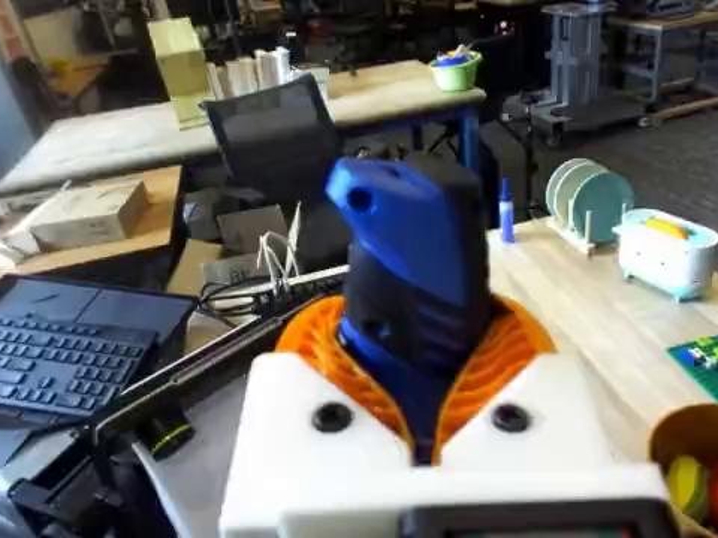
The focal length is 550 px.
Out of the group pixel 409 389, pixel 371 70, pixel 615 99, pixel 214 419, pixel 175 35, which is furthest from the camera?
pixel 615 99

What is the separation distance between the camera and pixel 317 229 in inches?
67.41

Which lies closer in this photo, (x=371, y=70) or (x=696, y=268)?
(x=696, y=268)

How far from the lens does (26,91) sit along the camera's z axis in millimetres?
2909

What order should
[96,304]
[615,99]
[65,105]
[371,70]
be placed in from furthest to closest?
[615,99] > [65,105] > [371,70] > [96,304]

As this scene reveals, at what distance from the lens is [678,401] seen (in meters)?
0.596

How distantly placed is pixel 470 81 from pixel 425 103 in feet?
0.711

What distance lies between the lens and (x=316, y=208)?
1.867 metres

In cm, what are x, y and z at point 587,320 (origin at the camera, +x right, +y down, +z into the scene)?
(31.8, 7.2, 73.8)

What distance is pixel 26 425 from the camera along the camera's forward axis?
42.4 cm

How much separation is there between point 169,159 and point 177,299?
1.368 meters

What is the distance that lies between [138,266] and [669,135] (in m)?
3.496

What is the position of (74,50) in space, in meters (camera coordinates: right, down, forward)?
(-2.005, -1.557, 4.073)

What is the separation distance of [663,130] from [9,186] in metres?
3.757

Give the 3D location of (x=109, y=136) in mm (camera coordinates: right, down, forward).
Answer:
(-1001, -538, 2320)

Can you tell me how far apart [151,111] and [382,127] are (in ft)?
3.773

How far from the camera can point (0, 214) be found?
68.64 inches

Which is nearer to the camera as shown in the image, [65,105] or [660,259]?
[660,259]

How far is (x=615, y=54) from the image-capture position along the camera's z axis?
4103 millimetres

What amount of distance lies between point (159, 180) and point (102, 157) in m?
0.382

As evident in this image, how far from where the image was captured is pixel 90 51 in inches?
166.99

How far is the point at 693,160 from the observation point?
316.3 centimetres

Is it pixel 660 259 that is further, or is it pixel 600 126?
pixel 600 126
